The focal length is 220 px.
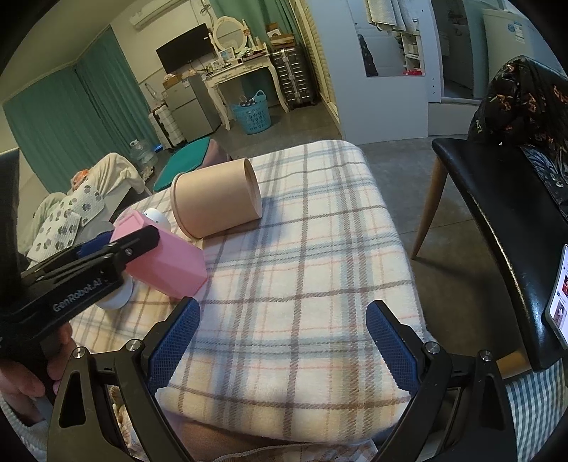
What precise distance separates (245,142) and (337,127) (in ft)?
2.671

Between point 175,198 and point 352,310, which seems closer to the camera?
point 352,310

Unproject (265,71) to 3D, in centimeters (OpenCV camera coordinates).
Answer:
(-20.3, -183.4, 187.5)

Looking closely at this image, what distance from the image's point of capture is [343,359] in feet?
0.450

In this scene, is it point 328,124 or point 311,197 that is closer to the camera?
point 311,197

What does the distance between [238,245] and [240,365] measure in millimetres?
133

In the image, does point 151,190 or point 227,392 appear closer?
point 227,392

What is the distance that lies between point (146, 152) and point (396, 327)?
3120mm

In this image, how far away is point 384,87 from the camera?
93.0 cm

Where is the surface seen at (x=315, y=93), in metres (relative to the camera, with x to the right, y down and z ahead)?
(0.335, -1.567, 1.964)

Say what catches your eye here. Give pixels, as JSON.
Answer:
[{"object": "lit phone", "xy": [559, 295]}, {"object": "black chair", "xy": [497, 213]}]

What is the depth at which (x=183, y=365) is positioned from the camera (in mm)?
165

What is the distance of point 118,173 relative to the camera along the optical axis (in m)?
1.272

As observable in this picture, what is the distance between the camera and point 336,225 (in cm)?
22.0

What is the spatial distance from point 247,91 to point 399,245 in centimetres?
264.6

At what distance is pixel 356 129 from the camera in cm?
117.1

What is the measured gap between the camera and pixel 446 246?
673mm

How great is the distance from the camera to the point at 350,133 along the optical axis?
46.99 inches
